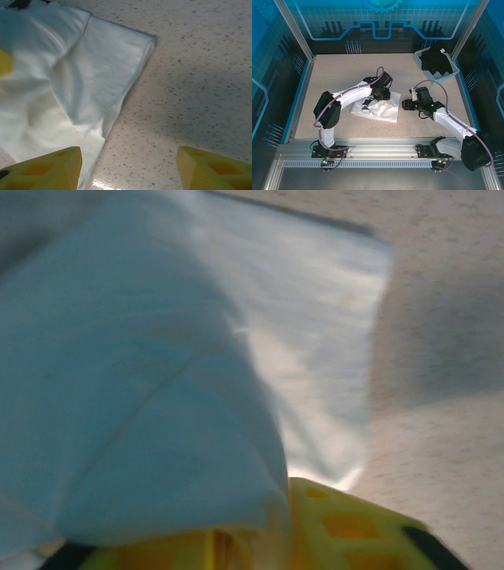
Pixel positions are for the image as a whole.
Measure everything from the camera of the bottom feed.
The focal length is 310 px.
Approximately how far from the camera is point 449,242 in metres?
0.20

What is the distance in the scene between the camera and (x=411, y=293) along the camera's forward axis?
0.20m

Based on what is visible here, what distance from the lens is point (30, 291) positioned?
0.13 metres

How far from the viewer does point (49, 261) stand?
0.14m

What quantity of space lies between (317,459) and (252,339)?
0.09 meters

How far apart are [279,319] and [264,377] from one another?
3.4cm

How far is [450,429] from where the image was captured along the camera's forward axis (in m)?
0.23

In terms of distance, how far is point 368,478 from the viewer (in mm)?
216

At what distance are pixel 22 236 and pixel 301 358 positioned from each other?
0.488 feet

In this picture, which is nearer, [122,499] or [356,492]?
[122,499]

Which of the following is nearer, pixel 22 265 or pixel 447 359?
pixel 22 265

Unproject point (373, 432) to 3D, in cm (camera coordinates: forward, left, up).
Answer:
(20.9, -8.3, -3.6)

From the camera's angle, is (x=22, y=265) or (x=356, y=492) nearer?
(x=22, y=265)

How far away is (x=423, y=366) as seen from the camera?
210 mm

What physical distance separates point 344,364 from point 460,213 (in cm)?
12.3

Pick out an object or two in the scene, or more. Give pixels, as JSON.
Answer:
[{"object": "t-shirt", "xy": [157, 388]}]

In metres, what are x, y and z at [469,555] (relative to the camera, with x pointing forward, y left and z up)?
(0.262, -0.188, -0.151)

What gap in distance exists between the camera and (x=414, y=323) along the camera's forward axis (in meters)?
0.20
